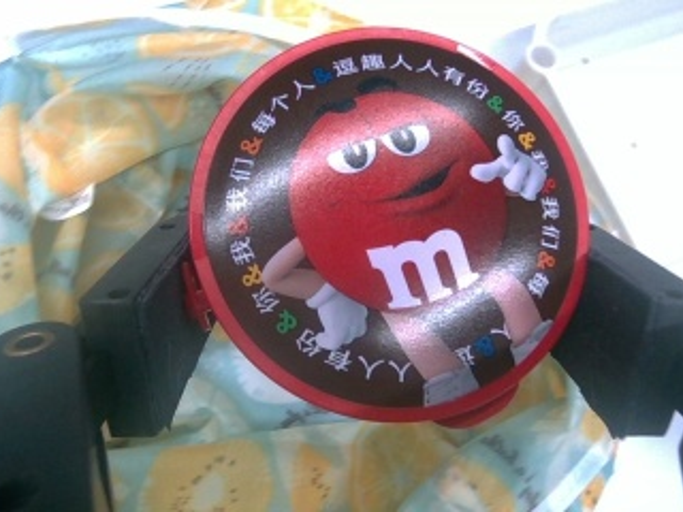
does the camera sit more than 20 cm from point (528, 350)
no
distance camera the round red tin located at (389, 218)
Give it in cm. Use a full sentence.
The range from the camera to the round red tin located at (389, 218) is 6.8 cm.
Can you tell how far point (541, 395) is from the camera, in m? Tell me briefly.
Measured from the camera, point (541, 395) is 0.174 m away.
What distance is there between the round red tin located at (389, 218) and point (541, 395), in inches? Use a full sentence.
In the real scene, the round red tin located at (389, 218) and point (541, 395) are separated by 5.5 in, point to point.
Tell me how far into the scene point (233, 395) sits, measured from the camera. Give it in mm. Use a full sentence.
From the viewpoint of this photo, point (233, 395) is 198 mm away.
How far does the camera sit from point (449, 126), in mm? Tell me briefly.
Point (449, 126) is at a depth of 72 mm.
